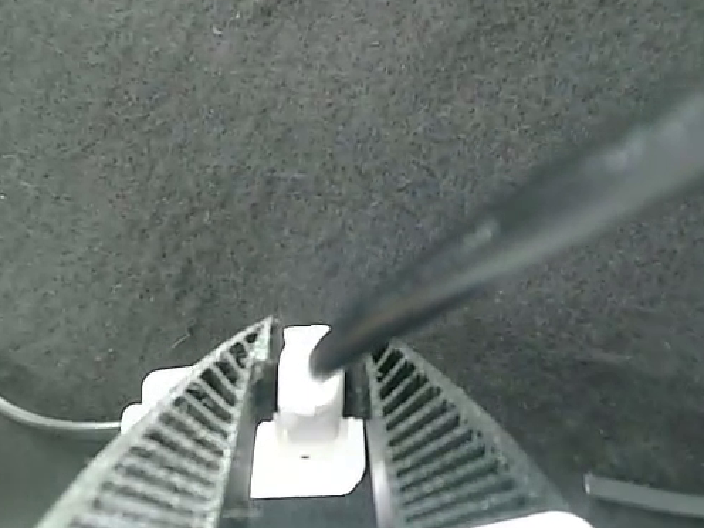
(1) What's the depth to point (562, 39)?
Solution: 156 millimeters
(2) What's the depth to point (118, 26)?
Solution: 183 millimeters
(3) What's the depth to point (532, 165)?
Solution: 154 millimeters
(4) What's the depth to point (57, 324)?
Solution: 175 millimeters
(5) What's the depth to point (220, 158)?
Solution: 171 millimeters
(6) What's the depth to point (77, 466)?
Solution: 167 millimeters
